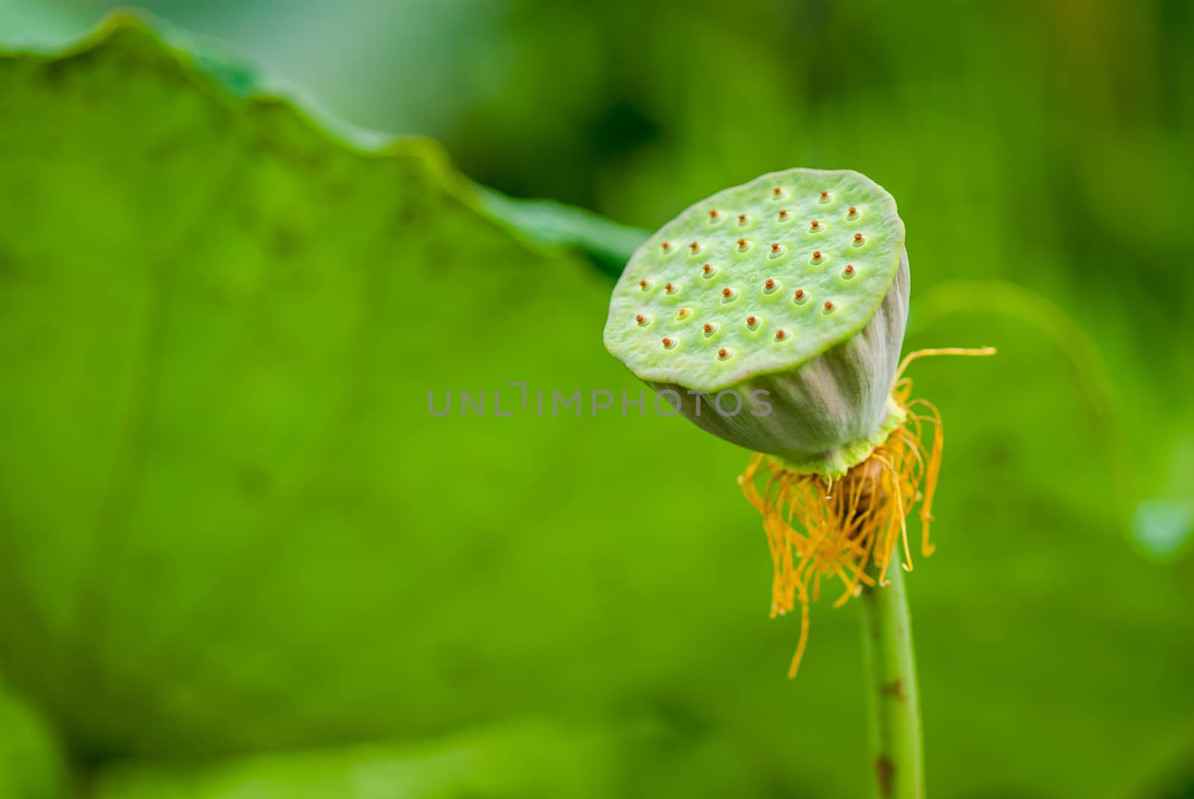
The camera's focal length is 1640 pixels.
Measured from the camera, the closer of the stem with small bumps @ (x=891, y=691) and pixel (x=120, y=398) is the stem with small bumps @ (x=891, y=691).
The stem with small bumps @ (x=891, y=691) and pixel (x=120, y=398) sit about 305 mm from each other.
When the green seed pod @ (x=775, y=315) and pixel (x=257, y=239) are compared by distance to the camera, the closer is the green seed pod @ (x=775, y=315).
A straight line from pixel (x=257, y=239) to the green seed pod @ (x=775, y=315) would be 237 mm long.
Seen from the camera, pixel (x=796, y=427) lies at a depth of 407 mm.
